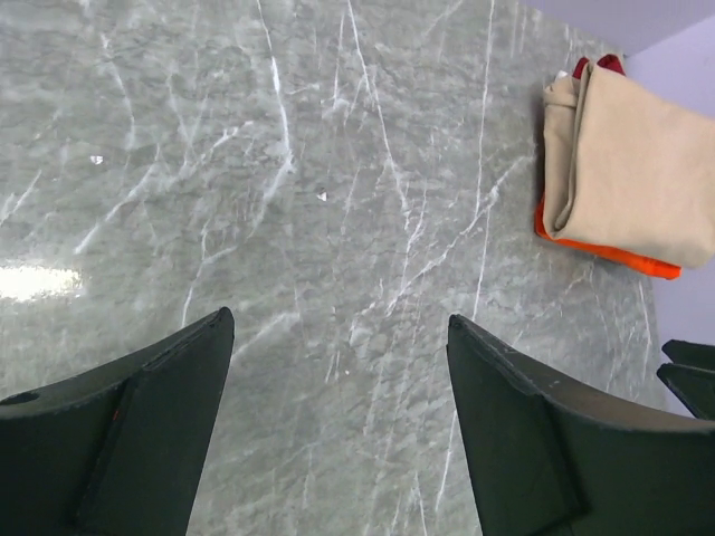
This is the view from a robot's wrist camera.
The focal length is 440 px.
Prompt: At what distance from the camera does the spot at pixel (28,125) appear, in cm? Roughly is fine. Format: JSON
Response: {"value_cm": 28}

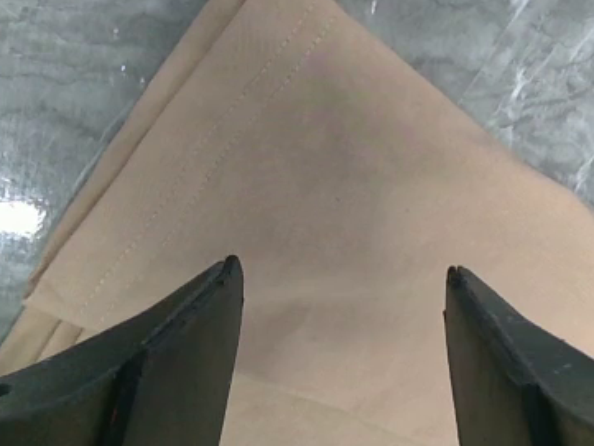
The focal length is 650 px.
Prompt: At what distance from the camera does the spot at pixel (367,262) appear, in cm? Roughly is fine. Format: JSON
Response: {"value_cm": 22}

